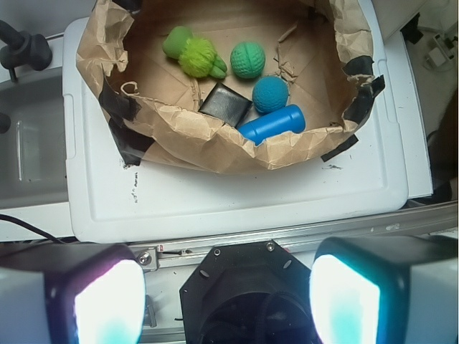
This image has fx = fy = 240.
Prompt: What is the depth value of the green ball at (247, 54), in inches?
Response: Somewhere near 10.2 in.

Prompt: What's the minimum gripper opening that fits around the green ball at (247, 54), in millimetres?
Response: About 39 mm, judging by the image.

